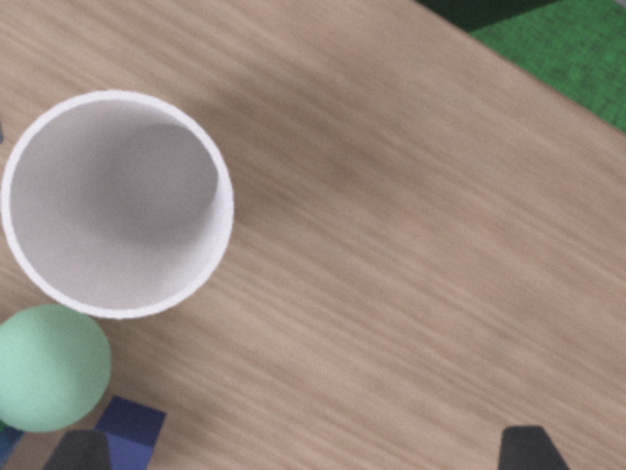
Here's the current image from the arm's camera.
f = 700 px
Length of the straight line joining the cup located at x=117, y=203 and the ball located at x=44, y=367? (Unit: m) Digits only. 0.081
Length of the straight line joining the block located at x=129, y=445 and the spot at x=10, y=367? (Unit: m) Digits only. 0.066
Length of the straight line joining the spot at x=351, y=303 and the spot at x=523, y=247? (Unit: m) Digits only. 0.092
